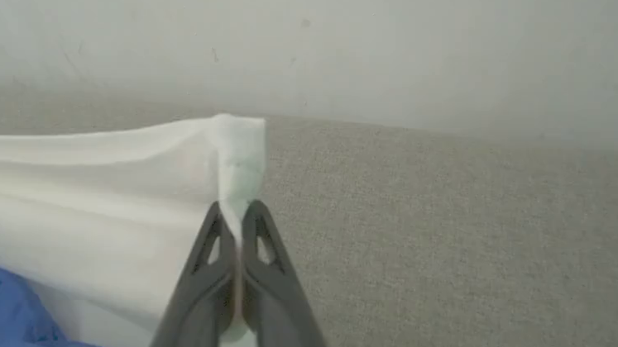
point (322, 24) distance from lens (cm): 43.6
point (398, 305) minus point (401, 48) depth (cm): -19.7
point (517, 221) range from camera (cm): 29.2
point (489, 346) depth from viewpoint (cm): 22.9
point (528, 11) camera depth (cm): 39.8
